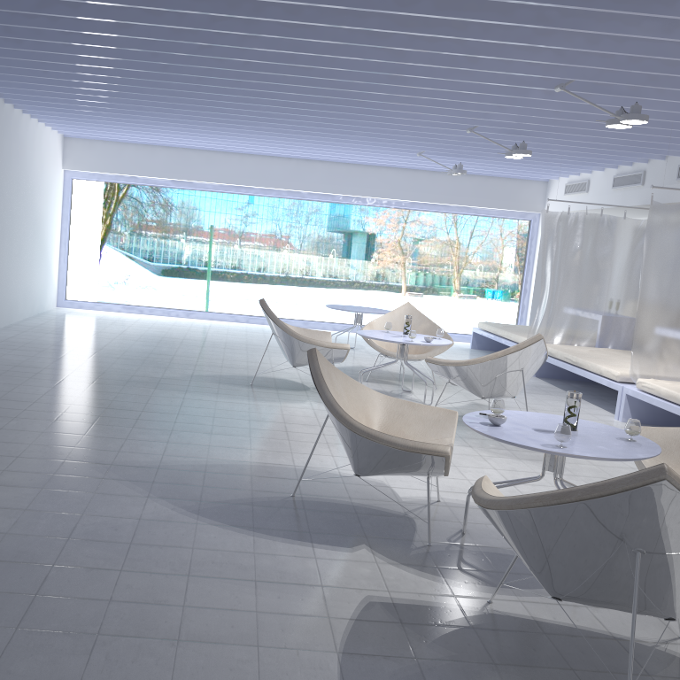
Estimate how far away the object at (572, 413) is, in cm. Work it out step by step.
Endpoints: (577, 391), (571, 430)
Actual size: about 17.3 cm
Apparent size = sqrt((577 - 571)^2 + (430 - 391)^2) = 39 px
Focal length: about 790 px
Depth = focal length * actual size / apparent size = 790 * 17.3 / 39 = 350.4 cm
